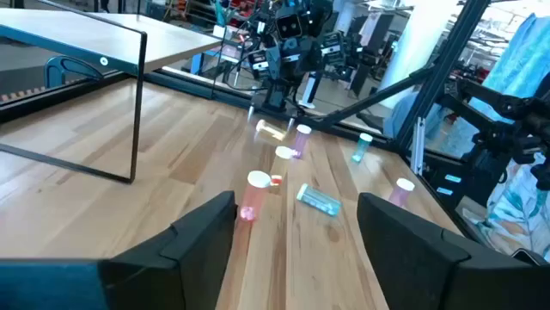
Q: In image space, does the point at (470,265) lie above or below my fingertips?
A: below
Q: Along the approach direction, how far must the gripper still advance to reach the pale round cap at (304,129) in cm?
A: approx. 42 cm
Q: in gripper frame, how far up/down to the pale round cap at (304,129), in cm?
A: 8 cm down
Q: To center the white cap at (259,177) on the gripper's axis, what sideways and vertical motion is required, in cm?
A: 3 cm to the left and 8 cm down
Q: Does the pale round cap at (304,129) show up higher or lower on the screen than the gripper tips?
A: higher
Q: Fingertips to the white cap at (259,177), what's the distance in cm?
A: approx. 22 cm
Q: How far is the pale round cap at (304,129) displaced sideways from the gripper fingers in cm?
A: 4 cm to the right
